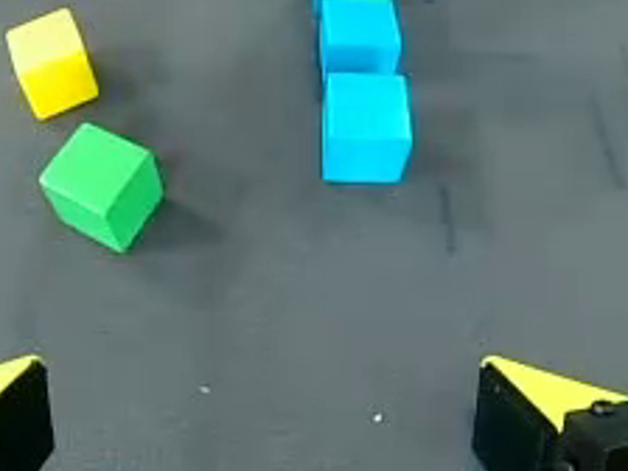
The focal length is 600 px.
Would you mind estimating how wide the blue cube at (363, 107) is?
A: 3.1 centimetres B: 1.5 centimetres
A: 3.1 centimetres
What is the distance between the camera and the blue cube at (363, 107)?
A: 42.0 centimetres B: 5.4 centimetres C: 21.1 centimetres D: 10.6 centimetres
C: 21.1 centimetres
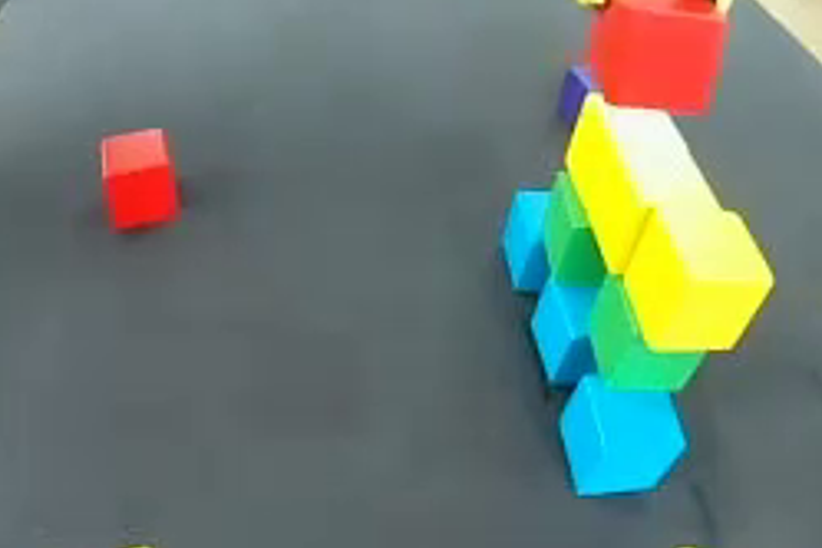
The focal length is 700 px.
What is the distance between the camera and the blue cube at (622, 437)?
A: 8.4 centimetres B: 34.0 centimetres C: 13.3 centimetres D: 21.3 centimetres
D: 21.3 centimetres
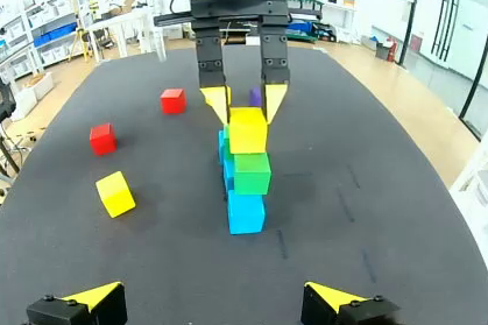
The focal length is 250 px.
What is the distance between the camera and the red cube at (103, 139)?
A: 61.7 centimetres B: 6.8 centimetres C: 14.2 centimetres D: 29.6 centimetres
D: 29.6 centimetres
